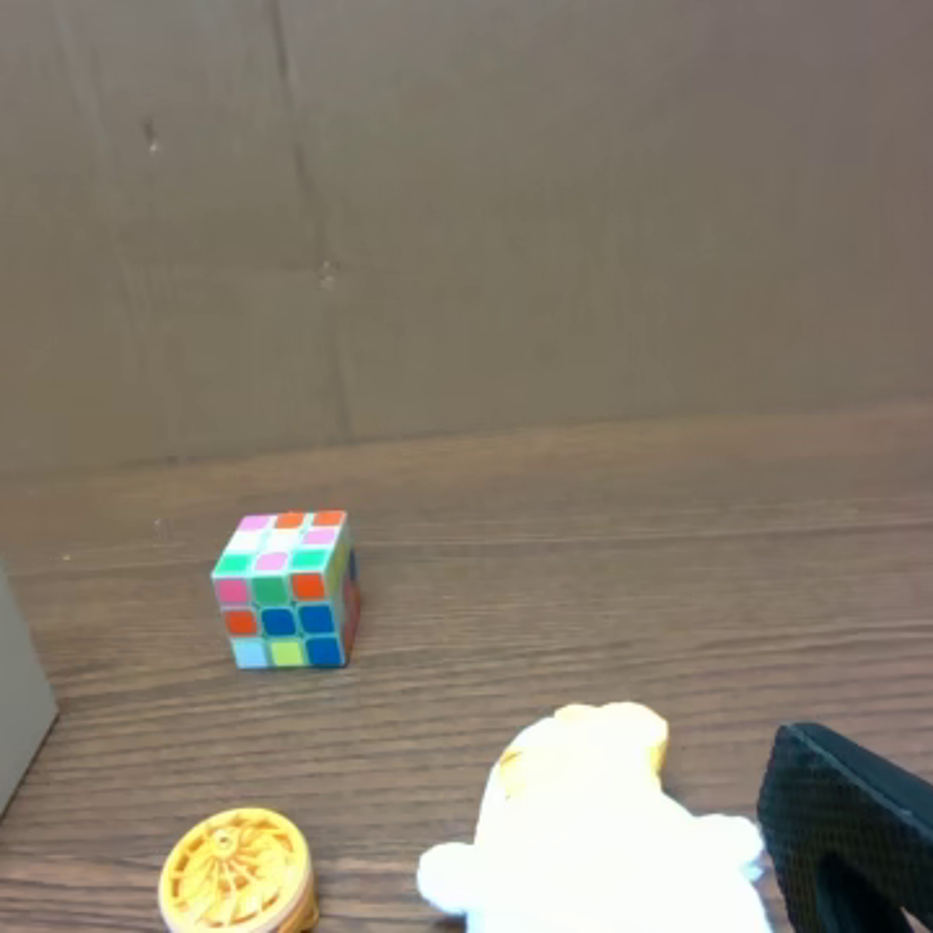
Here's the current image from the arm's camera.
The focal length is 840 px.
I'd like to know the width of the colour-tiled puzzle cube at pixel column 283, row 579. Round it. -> Maybe 7 centimetres.
